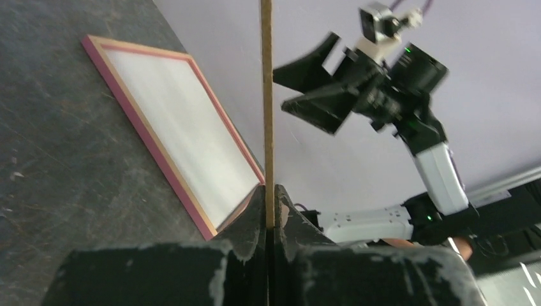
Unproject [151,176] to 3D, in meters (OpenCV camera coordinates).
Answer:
(-0.210, 0.038, 0.467)

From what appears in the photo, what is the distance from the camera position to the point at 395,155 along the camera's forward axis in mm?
846

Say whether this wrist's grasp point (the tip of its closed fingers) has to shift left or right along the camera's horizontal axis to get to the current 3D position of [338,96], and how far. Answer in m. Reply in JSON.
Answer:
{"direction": "right", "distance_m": 0.081}

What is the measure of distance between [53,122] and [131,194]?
0.14 metres

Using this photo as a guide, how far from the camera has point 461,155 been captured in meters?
0.80

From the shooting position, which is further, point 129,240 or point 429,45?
point 429,45

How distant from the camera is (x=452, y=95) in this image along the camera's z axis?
756 millimetres

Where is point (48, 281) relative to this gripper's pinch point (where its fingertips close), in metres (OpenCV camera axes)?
(-0.231, 0.113, 0.131)

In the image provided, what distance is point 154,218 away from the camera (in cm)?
43.0

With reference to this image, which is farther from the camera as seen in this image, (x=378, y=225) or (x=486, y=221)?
(x=486, y=221)

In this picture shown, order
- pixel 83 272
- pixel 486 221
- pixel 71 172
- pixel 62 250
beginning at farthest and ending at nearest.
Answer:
pixel 486 221, pixel 71 172, pixel 62 250, pixel 83 272

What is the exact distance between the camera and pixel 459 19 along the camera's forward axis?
2.285 ft

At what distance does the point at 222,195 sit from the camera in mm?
617

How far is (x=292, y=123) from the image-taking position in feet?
2.85

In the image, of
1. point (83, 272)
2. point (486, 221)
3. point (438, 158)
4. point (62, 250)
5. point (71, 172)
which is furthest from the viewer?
point (486, 221)

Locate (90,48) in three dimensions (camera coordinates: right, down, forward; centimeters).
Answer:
(-31.8, -18.2, 46.9)

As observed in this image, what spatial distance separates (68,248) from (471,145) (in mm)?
942

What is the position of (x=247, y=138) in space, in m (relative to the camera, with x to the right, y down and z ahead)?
(-0.089, -0.052, 0.909)

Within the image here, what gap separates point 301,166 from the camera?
91.1 centimetres

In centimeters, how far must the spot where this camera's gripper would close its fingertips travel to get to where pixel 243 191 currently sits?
56.7

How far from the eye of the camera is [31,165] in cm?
31.8

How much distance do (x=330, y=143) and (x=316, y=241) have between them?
2.668 ft

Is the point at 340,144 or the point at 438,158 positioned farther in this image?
the point at 340,144

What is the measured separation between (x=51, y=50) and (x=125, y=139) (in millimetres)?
167

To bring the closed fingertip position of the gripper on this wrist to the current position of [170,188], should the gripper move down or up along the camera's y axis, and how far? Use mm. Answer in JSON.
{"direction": "down", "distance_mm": 43}

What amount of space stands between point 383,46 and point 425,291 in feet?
1.25

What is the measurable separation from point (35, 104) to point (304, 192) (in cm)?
74.4
